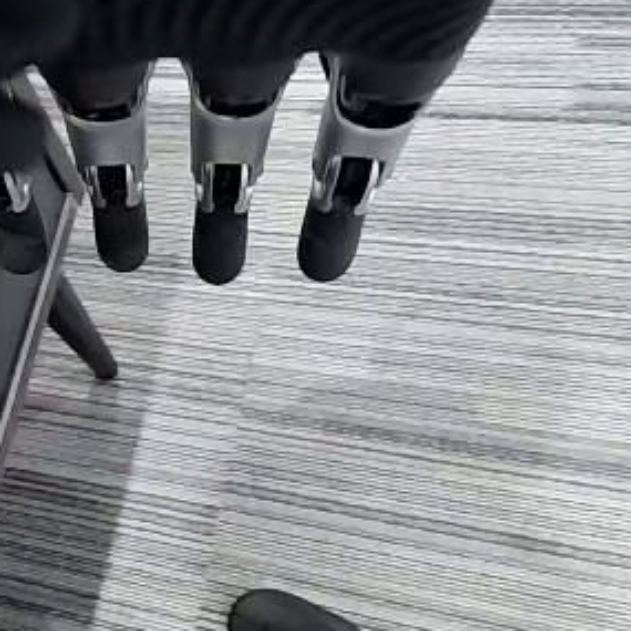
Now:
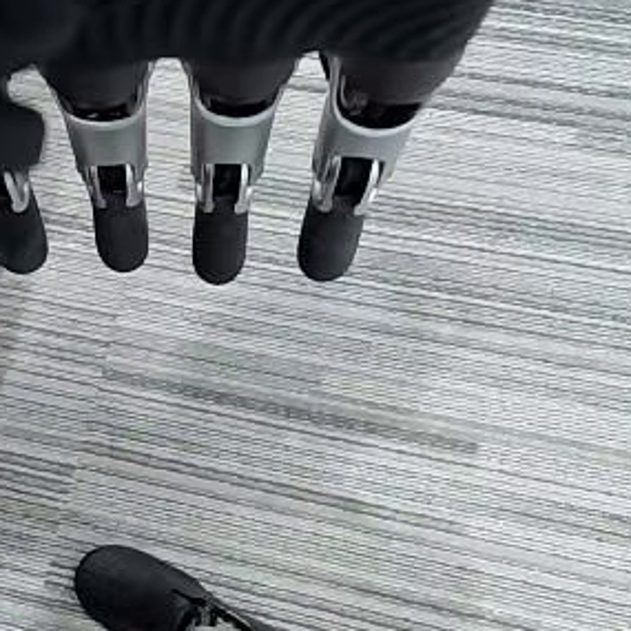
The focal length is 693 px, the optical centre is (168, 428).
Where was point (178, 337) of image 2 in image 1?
[317, 372]
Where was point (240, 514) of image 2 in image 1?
[398, 555]
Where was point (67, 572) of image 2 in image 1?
[219, 617]
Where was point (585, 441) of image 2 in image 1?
out of view
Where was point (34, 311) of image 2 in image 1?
[169, 354]
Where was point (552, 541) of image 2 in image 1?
out of view
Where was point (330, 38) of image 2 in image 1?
on the gripper
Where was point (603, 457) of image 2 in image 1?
out of view
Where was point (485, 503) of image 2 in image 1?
out of view
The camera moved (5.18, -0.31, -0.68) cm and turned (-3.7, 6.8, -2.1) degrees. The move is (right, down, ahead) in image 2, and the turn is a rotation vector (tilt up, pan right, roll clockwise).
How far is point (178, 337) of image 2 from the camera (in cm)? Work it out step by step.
Same point in image 1: (317, 372)
Lens distortion: small
Corrected for the turn = (317, 372) rotated by (3.7, -6.8, 2.1) degrees = (236, 332)
Shift in x = 236 − 178 = 58 px
Pixels from centre = 236 − 168 = 68 px
Depth = (focal length × move right − pixels from centre × move ahead) / shift = (693 × 5.18 − 68 × (-0.68)) / 58 = (3589.74 − (-46.24)) / 58 = 3635.98 / 58 = 62.7 cm
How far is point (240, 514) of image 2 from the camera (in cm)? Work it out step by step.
Same point in image 1: (398, 555)
Lens distortion: small
Corrected for the turn = (398, 555) rotated by (3.7, -6.8, 2.1) degrees = (304, 513)
Shift in x = 304 − 240 = 64 px
Pixels from centre = 304 − 168 = 136 px
Depth = (focal length × move right − pixels from centre × move ahead) / shift = (693 × 5.18 − 136 × (-0.68)) / 64 = (3589.74 − (-92.48)) / 64 = 3682.22 / 64 = 57.5 cm
